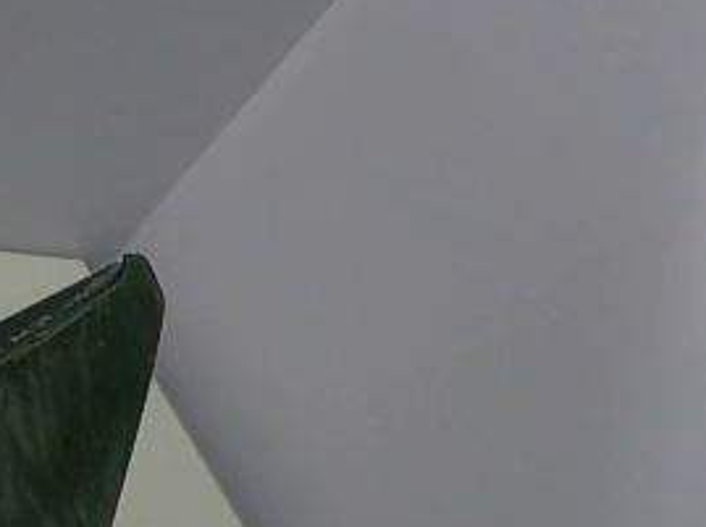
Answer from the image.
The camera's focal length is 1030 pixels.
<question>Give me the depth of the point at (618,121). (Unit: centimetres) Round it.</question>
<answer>Around 98 cm.</answer>
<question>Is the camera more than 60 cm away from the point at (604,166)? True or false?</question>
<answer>True.</answer>
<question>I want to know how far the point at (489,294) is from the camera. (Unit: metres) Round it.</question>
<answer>Around 1.04 m.</answer>
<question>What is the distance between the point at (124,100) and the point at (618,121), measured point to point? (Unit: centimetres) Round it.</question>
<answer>Around 51 cm.</answer>
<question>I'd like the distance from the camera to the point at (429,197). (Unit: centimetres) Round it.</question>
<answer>Around 108 cm.</answer>
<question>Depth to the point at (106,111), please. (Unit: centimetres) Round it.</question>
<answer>Around 110 cm.</answer>
